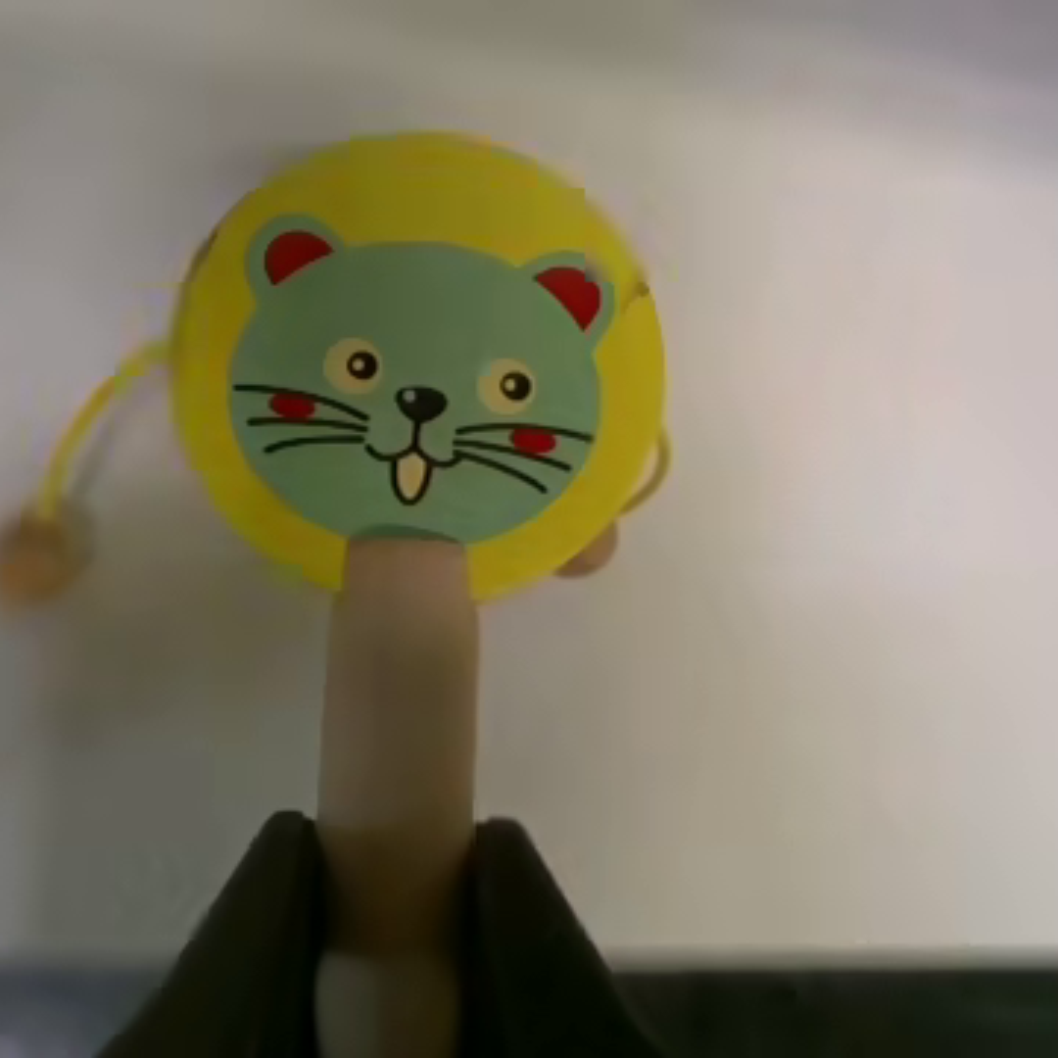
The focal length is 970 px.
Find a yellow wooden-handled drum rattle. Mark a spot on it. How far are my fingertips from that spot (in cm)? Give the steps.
Where the fingertips would meet: pixel (394, 834), depth ≈ 9.9 cm
Yellow wooden-handled drum rattle: pixel (412, 351), depth ≈ 8.9 cm
Ahead = object depth - fingertip depth = 8.9 - 9.9 = -1.0 cm
Right of the fingertips ≈ 0.2 cm
Down from the fingertips ≈ -4.8 cm
Total distance = √(ahead² + right² + down²) = √((-1.0)² + 0.2² + (-4.8)²) = 4.9 cm
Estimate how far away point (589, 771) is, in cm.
15.0
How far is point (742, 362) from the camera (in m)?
0.17
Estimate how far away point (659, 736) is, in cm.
15.3
